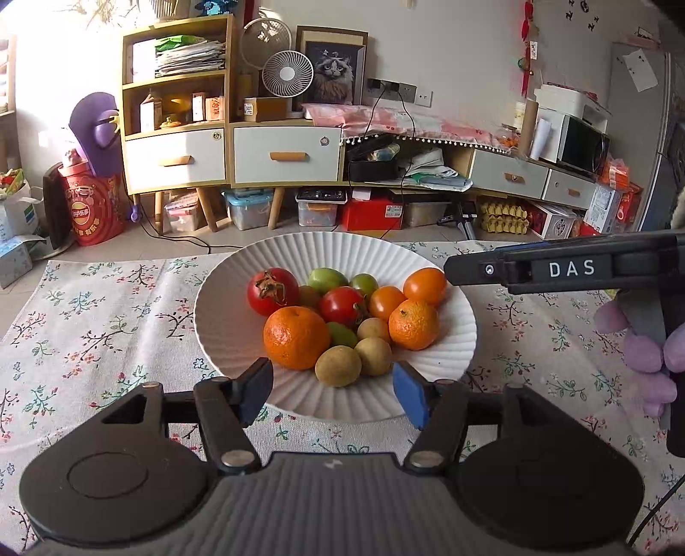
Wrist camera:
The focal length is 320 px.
Q: Tell me the distance between the camera and the floral cloth at (x=107, y=307).
A: 25.8 centimetres
Q: Tell me the distance between the camera and the brown kiwi at (x=338, y=366).
A: 18.3 centimetres
Q: Tell me the distance between the camera and the white ribbed plate at (x=223, y=325).
A: 21.4 centimetres
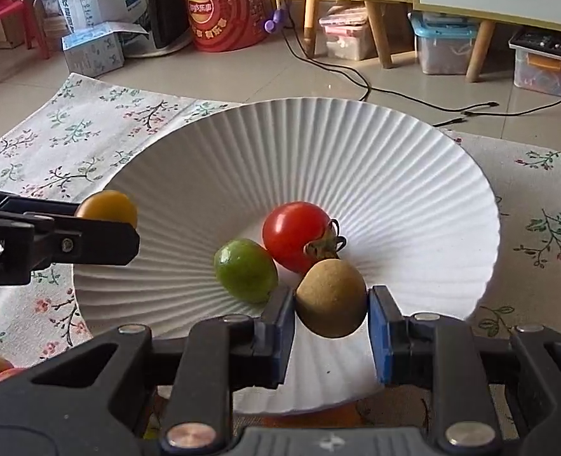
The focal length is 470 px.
Q: Tell me the distance between the camera and the red tomato at (x=297, y=236).
A: 22.1 centimetres
Q: Tell me the distance between the camera and the plate at (x=436, y=163).
A: 24.4 centimetres
Q: Tell me the distance between the camera and the brown fruit at (x=332, y=298).
A: 14.1 centimetres
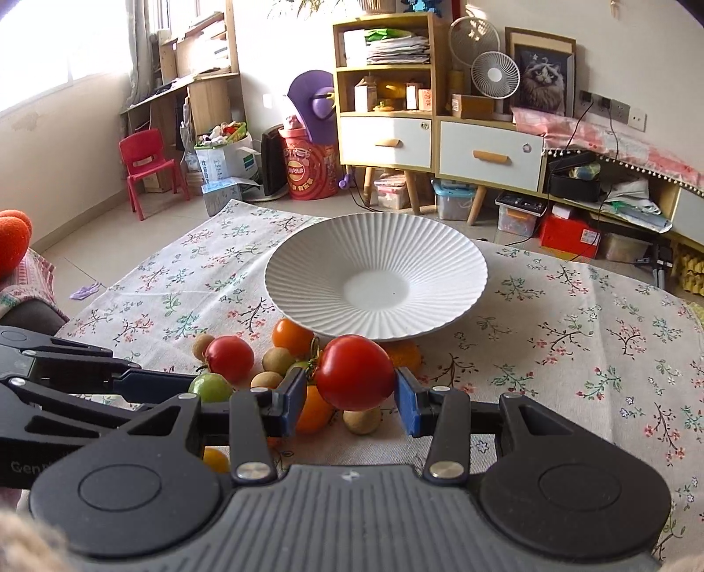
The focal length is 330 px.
Q: Tell me the distance between the camera and the red chair at (x=148, y=169).
A: 157.1 centimetres
Q: Tell me the distance between the camera and the white ribbed plate at (x=440, y=263).
A: 32.4 centimetres
Q: Tell me the distance between the camera and the floral cloth at (x=593, y=334).
A: 24.9 centimetres
